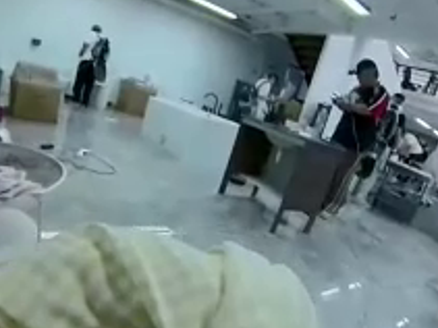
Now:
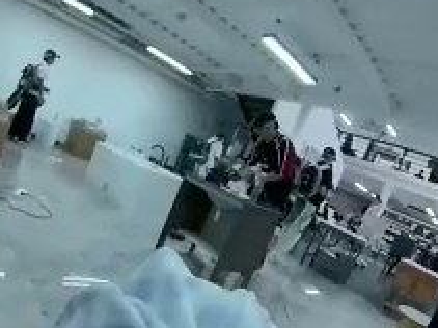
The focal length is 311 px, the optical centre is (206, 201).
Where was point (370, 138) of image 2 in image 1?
[430, 70]
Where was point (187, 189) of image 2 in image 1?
[246, 134]
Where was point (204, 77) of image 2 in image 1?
[250, 20]
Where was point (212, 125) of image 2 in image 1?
[262, 68]
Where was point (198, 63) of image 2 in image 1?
[242, 5]
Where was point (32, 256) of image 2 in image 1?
[102, 209]
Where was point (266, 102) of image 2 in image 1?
[317, 39]
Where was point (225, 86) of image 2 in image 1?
[272, 26]
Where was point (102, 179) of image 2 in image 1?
[159, 133]
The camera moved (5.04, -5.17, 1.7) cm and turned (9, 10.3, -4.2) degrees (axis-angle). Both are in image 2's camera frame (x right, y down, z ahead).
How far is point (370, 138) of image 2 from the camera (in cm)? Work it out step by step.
Same point in image 1: (430, 70)
Lens distortion: too large to triangulate
Estimated depth ≈ 444.2 cm
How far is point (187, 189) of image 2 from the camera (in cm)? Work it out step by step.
Same point in image 1: (246, 134)
Lens distortion: small
Without the rotation = (246, 134) rotated by (-9, -10.3, 4.2) degrees = (192, 185)
Disparity in x = 192 - 187 = 5 px, too small to triangulate
Estimated depth ≈ 262.1 cm
